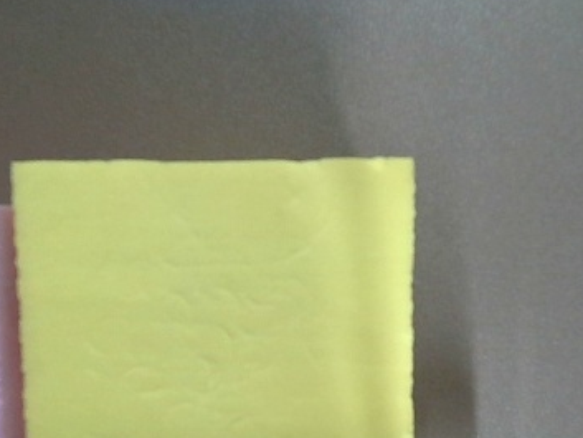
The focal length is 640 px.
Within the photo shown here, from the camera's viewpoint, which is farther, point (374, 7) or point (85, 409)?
point (374, 7)

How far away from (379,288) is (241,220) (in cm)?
2.4

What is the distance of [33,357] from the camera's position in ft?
0.334

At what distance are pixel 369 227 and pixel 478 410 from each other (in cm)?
8.5

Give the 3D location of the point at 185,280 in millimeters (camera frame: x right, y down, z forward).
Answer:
(-17, 10, 102)

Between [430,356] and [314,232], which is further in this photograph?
[430,356]

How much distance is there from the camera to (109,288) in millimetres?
102

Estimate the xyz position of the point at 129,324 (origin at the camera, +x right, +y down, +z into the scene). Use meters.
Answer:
(-0.025, 0.017, 0.102)

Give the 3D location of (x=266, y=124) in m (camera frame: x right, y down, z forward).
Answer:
(-0.006, -0.024, 0.167)

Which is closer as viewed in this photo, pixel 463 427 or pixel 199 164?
pixel 199 164

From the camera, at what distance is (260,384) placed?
10.0 centimetres

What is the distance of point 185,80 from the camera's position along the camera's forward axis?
168 millimetres

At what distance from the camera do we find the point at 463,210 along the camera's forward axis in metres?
0.164

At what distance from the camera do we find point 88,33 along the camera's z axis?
0.169 meters

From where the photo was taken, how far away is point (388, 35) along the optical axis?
0.549ft

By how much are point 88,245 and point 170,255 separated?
1.3 cm

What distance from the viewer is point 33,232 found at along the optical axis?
0.103 metres

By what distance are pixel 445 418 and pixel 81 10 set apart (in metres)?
0.140

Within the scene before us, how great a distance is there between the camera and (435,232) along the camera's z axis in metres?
0.164

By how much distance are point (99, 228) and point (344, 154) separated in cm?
7.8

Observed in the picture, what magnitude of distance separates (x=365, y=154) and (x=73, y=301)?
0.289ft
